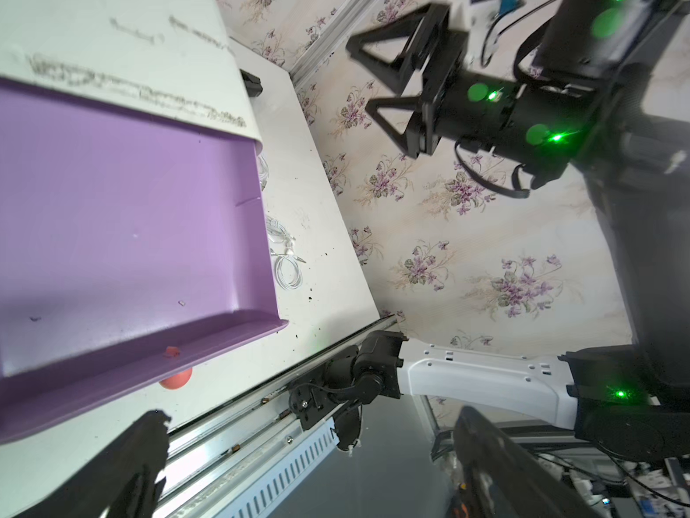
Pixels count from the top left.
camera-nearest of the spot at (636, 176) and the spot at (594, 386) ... The spot at (636, 176)
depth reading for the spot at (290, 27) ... 77.2 cm
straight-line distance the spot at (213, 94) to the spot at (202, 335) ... 18.8 cm
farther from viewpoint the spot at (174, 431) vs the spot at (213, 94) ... The spot at (174, 431)
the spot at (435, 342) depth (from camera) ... 76.9 cm
